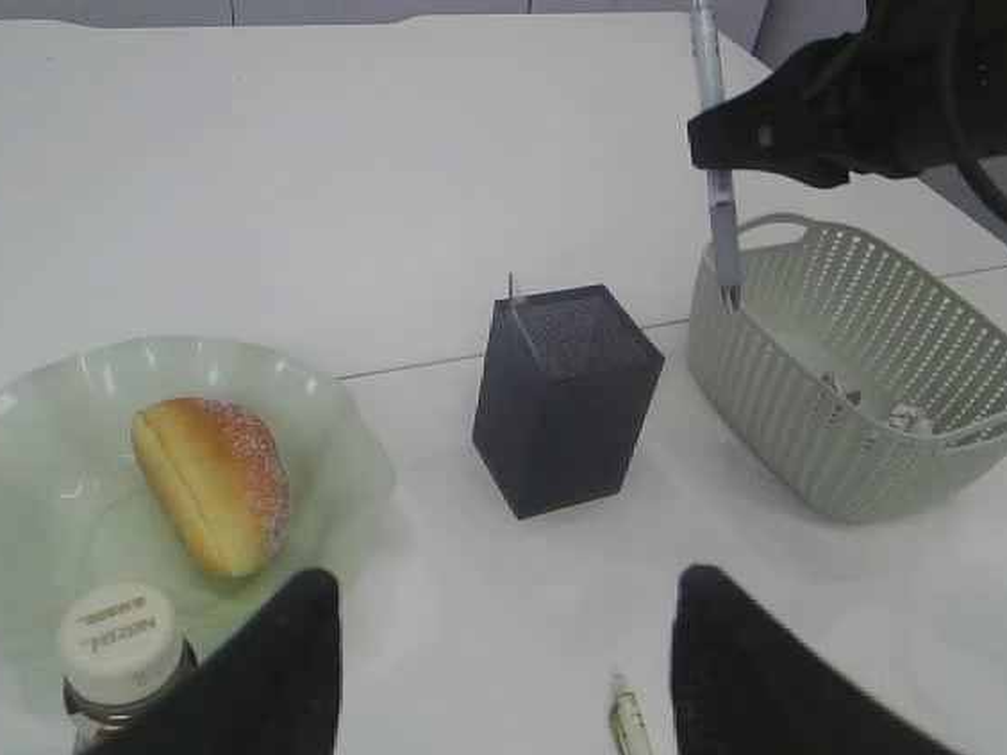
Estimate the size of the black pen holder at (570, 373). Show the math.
Physical span ≈ 12.9 cm
Opposite edges: (550, 508), (585, 288)
Span in the image = √((585 − 550)² + (508 − 288)²) = 223 px
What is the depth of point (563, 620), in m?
0.466
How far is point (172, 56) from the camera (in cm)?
90.4
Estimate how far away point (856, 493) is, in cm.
51.3
